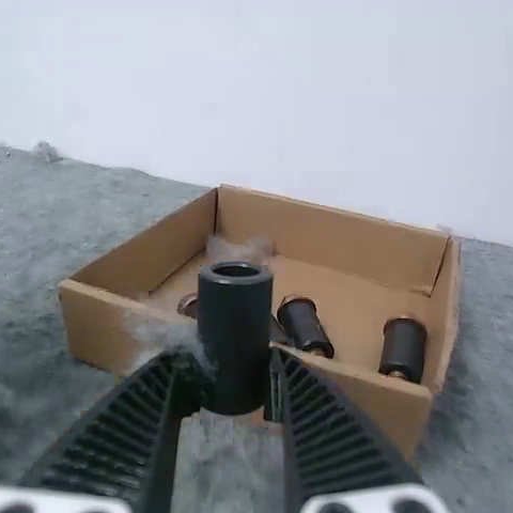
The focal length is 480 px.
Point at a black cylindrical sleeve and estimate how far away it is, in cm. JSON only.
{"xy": [235, 332], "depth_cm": 11.2}
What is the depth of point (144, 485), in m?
0.080
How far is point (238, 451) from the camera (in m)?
0.184
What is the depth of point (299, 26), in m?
0.375
